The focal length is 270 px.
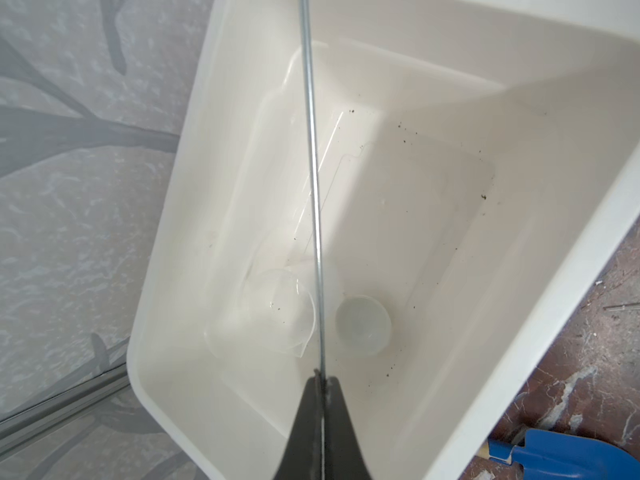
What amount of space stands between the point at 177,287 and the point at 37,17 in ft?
0.780

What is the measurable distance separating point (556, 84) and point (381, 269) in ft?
0.697

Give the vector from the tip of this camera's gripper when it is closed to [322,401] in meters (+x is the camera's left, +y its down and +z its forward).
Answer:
(0.000, -0.006, -0.014)

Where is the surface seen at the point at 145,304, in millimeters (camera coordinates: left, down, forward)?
(144, 50, 225)

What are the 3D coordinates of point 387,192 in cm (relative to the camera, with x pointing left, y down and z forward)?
(-7.6, -5.0, 30.1)

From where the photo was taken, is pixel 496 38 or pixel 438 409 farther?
pixel 438 409

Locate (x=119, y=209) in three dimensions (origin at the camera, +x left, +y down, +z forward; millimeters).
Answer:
(262, -37, 356)

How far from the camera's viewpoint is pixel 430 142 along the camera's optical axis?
0.278 metres

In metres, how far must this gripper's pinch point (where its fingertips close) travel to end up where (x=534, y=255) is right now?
0.125

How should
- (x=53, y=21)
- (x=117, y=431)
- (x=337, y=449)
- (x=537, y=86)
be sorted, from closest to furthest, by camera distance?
1. (x=337, y=449)
2. (x=537, y=86)
3. (x=53, y=21)
4. (x=117, y=431)

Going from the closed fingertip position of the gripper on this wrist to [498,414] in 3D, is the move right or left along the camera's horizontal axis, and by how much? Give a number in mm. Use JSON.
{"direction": "right", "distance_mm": 83}

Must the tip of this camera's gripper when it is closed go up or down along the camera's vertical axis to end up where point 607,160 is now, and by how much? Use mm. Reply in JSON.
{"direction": "up", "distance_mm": 82}

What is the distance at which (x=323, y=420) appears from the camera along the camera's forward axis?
0.073 m

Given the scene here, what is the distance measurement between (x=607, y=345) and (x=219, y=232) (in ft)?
1.181

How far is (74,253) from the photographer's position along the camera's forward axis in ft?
1.106

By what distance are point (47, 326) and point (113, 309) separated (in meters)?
0.075

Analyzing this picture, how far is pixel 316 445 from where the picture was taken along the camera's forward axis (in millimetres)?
65

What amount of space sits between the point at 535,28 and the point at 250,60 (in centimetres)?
16.6

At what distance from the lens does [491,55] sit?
136mm

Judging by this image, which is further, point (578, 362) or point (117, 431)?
point (117, 431)

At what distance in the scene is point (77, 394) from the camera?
0.422 meters

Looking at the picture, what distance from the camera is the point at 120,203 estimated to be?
13.89 inches

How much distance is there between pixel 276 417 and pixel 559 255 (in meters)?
0.243

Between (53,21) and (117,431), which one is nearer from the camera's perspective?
(53,21)

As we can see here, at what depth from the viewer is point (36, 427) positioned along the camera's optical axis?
1.236 feet

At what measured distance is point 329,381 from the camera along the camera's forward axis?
3.57 inches

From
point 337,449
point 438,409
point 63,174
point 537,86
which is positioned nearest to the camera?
point 337,449
